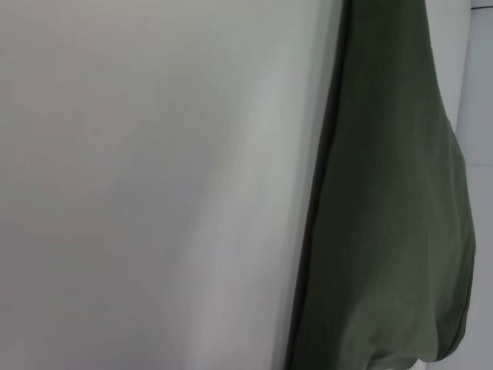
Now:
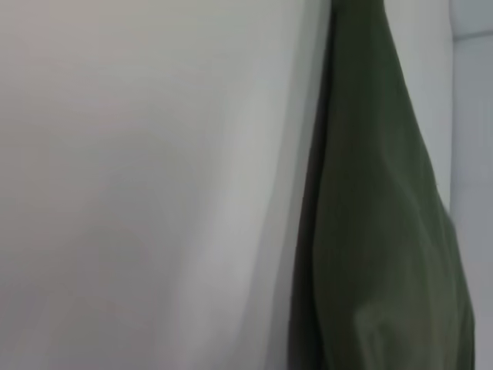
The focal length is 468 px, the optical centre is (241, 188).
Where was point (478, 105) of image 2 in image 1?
[490, 81]
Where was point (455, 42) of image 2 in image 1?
[473, 12]
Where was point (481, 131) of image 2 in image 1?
[490, 109]
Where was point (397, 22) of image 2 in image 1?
out of view
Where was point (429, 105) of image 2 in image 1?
[439, 70]
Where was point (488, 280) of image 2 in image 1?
[480, 267]
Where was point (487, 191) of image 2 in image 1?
[489, 173]
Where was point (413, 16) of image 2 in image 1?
out of view
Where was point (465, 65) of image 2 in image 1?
[481, 37]
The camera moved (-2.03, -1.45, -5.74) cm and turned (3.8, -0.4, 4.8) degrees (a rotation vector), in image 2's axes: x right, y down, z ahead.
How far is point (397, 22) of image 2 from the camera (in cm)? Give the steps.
In image 1: out of view, so can't triangulate
Depth by eye ≈ 45.2 cm
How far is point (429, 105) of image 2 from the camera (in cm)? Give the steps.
In image 1: (439, 70)
Lens distortion: small
Corrected for the turn = (439, 70) rotated by (-3.8, 0.4, -4.8) degrees = (431, 86)
Shift in y = 86 - 105 = -19 px
Pixels from centre = 86 - 188 = -102 px
Depth = (focal length * move down - pixels from centre * move ahead) / shift = (468 * (-1.45) - (-102) * (-5.74)) / (-19) = (-678.6 - 585.48) / (-19) = -1264.08 / (-19) = 66.5 cm
